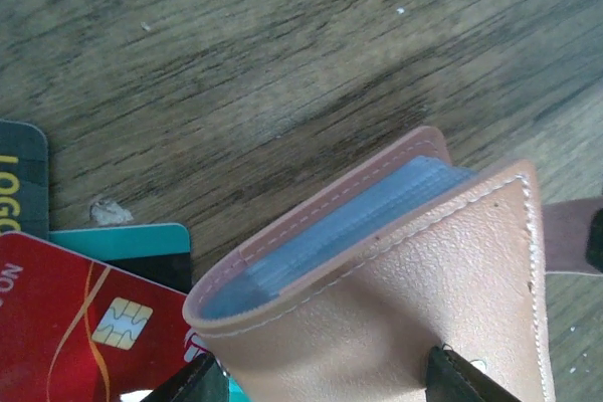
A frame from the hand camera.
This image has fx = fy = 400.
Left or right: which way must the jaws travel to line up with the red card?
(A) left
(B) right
(A) left
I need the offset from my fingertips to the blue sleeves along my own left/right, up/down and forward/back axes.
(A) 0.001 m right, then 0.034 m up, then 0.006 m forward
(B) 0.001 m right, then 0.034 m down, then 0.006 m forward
(A) 0.001 m right, then 0.034 m up, then 0.006 m forward
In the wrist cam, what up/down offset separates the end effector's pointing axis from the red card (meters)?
0.016 m up
